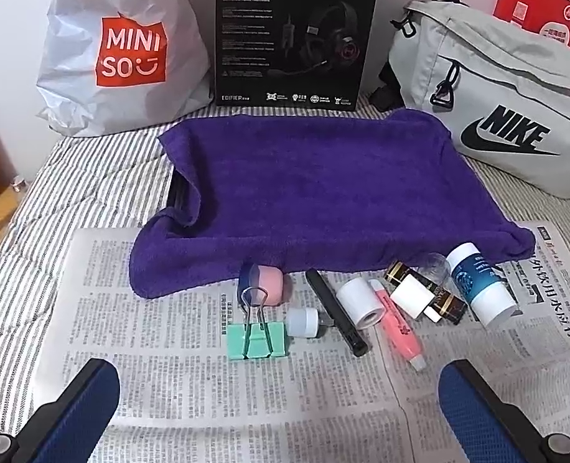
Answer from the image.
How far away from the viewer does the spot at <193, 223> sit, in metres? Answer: 0.341 m
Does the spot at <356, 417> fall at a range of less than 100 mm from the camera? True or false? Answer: False
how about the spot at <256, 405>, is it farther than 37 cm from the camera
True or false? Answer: False
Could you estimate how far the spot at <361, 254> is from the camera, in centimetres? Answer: 32.3 cm
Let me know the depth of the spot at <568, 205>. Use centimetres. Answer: 45.8 cm
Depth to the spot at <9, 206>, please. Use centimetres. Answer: 62.0 cm
